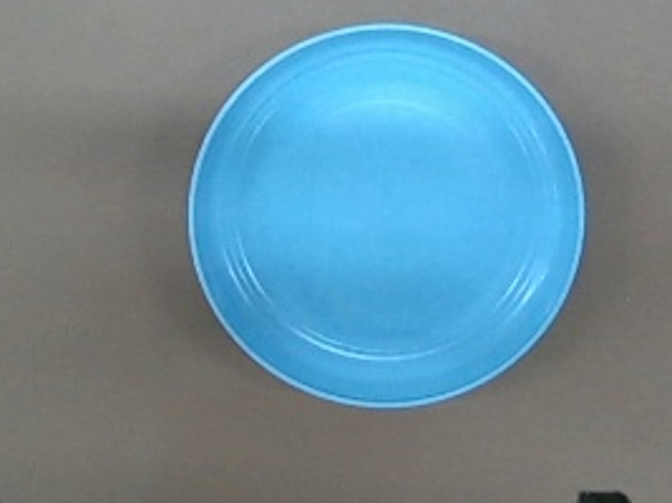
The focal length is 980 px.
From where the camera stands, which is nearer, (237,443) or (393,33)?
(393,33)

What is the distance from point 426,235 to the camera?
1.684 feet

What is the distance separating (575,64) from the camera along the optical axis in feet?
1.603

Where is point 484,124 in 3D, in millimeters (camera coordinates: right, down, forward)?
(76, -66, 496)

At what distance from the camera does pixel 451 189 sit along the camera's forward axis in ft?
1.661

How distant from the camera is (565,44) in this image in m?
0.486

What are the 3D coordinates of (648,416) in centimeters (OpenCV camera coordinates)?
(17.1, 8.9, 54.2)

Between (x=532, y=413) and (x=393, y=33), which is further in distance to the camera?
(x=532, y=413)

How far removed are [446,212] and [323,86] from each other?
0.301 ft

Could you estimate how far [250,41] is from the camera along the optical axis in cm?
48.7

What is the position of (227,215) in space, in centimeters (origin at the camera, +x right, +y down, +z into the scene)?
(-5.5, -2.0, 50.5)

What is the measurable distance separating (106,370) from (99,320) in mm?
29

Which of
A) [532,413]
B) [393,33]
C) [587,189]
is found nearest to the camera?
[393,33]

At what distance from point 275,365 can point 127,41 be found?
0.184 metres

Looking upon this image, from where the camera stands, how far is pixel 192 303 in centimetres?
52.9

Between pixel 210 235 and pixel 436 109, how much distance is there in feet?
0.434

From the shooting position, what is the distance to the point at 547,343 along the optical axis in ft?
1.746

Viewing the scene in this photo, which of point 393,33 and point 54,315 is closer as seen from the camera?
point 393,33

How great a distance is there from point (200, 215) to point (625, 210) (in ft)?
0.725

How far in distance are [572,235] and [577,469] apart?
14.2 cm

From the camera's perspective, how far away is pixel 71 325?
0.534 metres

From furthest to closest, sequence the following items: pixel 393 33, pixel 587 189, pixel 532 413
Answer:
pixel 532 413
pixel 587 189
pixel 393 33

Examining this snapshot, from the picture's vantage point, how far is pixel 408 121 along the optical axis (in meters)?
0.497
